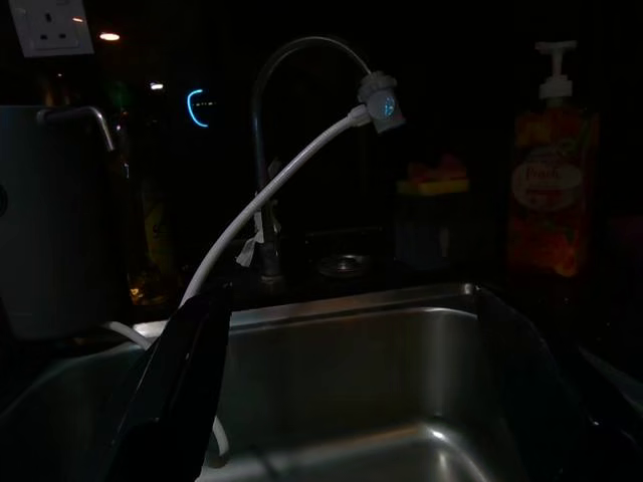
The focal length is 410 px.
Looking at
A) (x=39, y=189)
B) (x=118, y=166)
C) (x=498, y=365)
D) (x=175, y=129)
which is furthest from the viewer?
(x=175, y=129)

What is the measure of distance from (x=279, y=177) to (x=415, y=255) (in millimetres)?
227

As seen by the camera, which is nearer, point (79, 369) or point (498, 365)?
point (498, 365)

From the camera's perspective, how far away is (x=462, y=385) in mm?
462

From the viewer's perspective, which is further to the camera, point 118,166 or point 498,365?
point 118,166

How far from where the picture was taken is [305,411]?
18.93 inches

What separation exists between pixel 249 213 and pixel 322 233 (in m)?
0.196

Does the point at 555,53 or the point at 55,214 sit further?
the point at 555,53

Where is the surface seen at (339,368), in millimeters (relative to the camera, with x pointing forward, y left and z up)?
(479, -20, -159)

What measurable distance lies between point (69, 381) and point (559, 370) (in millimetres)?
468

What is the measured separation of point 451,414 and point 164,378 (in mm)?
486

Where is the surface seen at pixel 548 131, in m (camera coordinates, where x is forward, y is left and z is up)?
(0.461, -0.259, 0.118)

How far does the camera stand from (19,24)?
1.521ft

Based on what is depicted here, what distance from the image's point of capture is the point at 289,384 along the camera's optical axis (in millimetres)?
472

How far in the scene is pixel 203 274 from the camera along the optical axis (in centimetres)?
37.6

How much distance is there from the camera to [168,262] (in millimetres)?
499

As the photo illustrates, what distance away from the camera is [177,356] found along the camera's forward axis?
0.074 metres

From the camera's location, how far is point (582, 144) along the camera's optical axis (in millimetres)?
447

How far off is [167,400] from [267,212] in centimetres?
42.4

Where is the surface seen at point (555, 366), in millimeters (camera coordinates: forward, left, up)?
(73, -42, -24)

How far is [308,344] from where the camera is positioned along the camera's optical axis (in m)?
0.469

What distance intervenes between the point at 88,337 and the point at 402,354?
0.361 m

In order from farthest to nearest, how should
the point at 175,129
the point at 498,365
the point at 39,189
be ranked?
the point at 175,129
the point at 39,189
the point at 498,365
